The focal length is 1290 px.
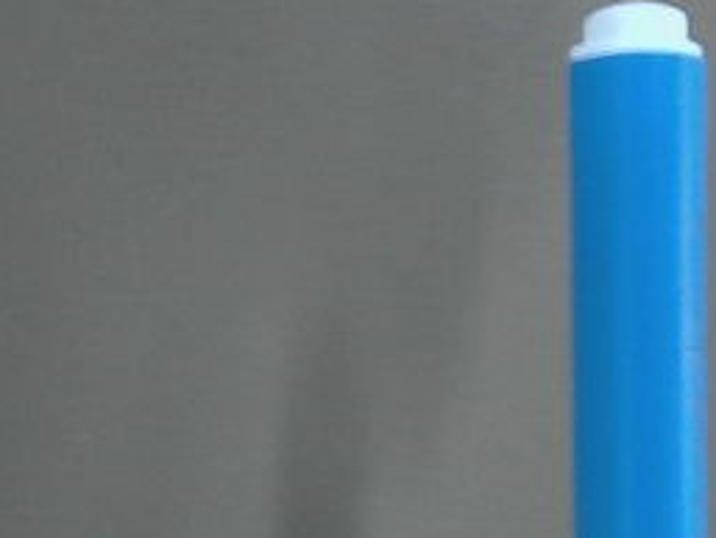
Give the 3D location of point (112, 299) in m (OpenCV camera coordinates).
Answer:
(-0.049, 0.006, 0.268)

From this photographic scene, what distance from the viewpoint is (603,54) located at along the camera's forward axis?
135mm

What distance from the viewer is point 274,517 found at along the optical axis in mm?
267

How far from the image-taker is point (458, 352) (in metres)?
0.269

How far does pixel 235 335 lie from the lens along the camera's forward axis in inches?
10.57

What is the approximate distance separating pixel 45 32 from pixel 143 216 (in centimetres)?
4.2

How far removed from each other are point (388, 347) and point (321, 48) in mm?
64

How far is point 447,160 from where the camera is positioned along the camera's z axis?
0.888 feet

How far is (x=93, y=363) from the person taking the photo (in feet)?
0.879

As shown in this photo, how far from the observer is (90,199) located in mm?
269

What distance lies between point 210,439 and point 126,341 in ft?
0.085

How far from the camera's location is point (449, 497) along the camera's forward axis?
10.55 inches

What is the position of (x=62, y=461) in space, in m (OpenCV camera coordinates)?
(-0.058, 0.038, 0.267)

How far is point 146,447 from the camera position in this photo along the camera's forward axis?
26.8 cm

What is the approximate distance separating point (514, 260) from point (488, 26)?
0.165ft

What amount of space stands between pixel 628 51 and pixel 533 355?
14.2cm

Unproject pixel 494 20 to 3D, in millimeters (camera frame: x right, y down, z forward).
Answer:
(29, -53, 273)
